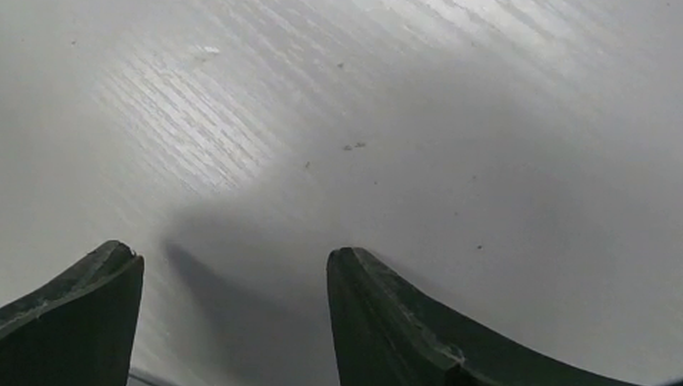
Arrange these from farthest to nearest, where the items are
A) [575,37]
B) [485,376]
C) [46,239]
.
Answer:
[46,239], [575,37], [485,376]

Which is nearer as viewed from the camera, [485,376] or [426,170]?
[485,376]

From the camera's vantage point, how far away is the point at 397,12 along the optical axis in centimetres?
14.1

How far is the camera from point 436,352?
86 mm

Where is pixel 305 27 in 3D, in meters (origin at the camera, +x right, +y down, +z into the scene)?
(-0.009, -0.039, 0.145)

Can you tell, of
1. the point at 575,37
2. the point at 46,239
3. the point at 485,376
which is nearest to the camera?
the point at 485,376

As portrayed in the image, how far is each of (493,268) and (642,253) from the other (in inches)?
1.19

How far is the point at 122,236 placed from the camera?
16.1cm

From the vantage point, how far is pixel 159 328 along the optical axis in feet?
0.538

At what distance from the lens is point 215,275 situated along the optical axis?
0.521 feet

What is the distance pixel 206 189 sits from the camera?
0.509 feet

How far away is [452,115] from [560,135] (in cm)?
2.3

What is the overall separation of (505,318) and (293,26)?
8.4 centimetres

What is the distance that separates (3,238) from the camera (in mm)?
167

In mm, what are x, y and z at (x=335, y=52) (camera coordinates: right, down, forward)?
(-2, -33, 145)

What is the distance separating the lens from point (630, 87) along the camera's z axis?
0.138m

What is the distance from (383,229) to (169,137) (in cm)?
5.9

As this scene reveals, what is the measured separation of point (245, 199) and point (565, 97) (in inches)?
3.00

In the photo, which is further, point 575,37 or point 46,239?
point 46,239

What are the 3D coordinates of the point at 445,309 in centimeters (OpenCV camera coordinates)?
(1.6, 1.9, 10.5)

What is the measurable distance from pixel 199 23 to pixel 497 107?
0.239 ft

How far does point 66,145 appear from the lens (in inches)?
6.25

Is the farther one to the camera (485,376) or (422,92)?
(422,92)
